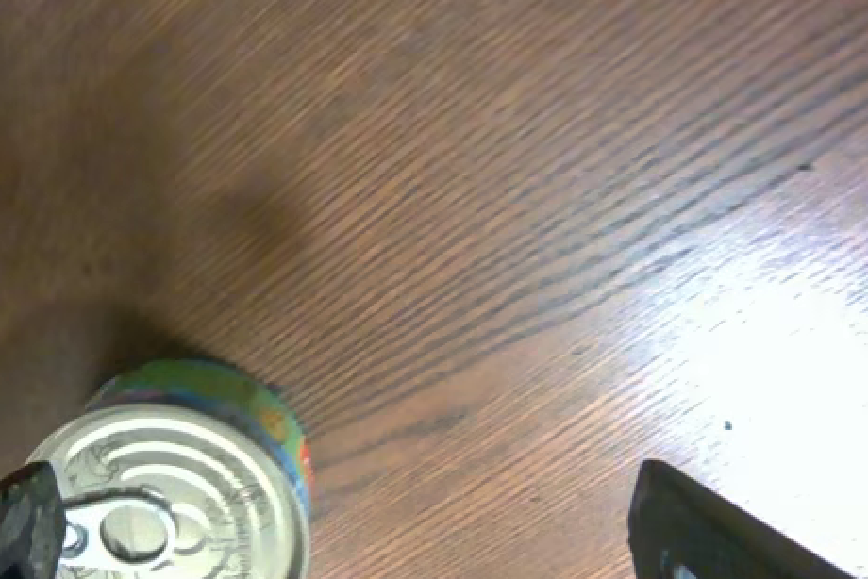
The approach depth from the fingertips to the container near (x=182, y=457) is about 4.4 cm.
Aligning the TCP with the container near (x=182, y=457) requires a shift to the left.
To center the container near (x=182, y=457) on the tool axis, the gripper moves 4.1 cm to the left and 3.2 cm down.
